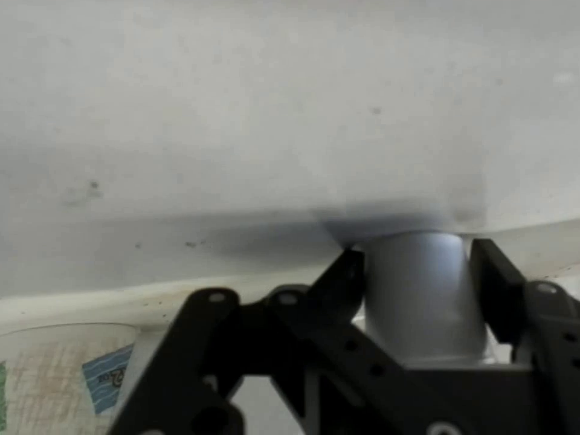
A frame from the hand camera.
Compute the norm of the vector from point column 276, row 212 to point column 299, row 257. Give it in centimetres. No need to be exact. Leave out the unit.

4

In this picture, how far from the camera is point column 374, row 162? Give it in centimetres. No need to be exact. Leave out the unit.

9

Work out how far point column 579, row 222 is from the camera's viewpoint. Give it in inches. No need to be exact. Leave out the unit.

6

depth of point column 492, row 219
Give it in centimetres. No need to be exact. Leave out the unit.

14

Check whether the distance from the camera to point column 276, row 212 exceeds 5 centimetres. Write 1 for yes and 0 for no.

1

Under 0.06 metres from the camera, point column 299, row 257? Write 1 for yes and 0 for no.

0

